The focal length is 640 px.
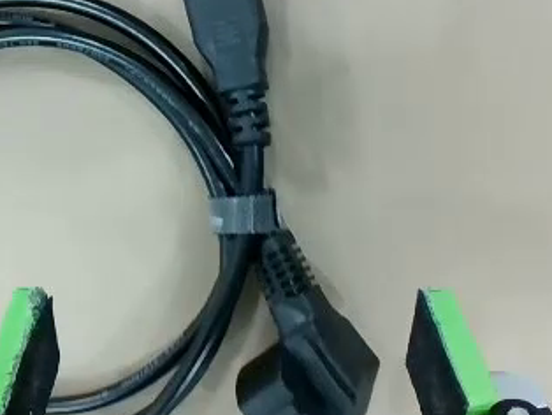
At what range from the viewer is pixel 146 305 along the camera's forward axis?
20.7 cm

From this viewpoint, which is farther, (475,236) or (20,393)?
(475,236)

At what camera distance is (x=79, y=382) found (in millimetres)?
211

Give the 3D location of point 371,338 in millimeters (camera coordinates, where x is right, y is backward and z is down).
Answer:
(32, -210, 44)

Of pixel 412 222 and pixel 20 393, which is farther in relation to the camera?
pixel 412 222

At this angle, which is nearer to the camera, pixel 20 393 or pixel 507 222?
pixel 20 393

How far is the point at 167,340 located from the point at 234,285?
1.50 inches

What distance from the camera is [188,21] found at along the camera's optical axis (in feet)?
0.637

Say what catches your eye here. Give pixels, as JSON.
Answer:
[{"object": "plugged cable coil", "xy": [225, 9]}]

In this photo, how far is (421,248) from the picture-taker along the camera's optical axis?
20.6 cm

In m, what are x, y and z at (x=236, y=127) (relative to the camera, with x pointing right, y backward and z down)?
(-0.011, -0.182, -0.023)

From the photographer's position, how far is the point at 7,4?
18.3 centimetres

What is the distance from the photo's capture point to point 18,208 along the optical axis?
20.2 centimetres

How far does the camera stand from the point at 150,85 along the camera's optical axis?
0.185 m

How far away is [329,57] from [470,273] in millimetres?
85

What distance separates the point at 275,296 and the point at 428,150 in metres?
0.068

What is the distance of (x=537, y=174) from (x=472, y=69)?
4.2 cm

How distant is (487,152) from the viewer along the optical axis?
20.1 centimetres
